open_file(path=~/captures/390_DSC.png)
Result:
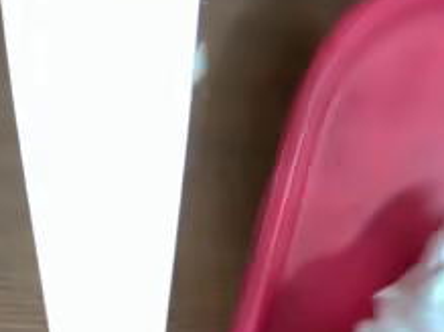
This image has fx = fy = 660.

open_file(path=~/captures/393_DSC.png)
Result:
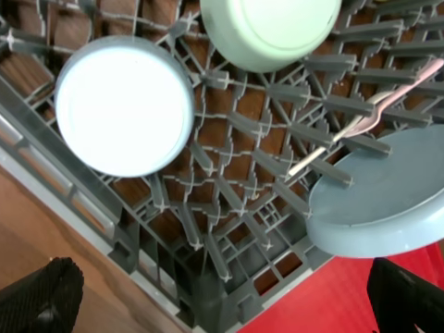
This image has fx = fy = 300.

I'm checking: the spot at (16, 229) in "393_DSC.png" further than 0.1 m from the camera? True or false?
true
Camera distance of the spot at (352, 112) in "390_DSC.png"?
Along the camera's viewing axis, the spot at (352, 112) in "390_DSC.png" is 0.188 m out.
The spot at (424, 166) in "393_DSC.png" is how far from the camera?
By my estimate, the spot at (424, 166) in "393_DSC.png" is 0.256 m from the camera.
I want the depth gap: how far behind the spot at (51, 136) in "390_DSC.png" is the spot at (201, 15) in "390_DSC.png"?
Relative to the camera, the spot at (201, 15) in "390_DSC.png" is deeper than the spot at (51, 136) in "390_DSC.png" by 0.090 m.
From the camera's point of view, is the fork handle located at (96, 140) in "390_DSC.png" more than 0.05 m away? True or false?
true
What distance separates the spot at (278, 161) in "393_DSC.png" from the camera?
In camera coordinates, the spot at (278, 161) in "393_DSC.png" has a depth of 0.362 m.
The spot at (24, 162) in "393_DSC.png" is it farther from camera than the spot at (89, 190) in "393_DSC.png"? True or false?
false
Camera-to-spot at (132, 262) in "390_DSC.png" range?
In camera coordinates, the spot at (132, 262) in "390_DSC.png" has a depth of 0.086 m.
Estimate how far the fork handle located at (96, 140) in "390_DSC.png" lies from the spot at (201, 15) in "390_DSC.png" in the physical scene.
The real-world distance between the spot at (201, 15) in "390_DSC.png" and the fork handle located at (96, 140) in "390_DSC.png" is approximately 0.096 m.
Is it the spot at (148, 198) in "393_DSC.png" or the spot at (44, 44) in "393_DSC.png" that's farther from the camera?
Checking the spot at (148, 198) in "393_DSC.png" against the spot at (44, 44) in "393_DSC.png", the farther from the camera turns out to be the spot at (148, 198) in "393_DSC.png".
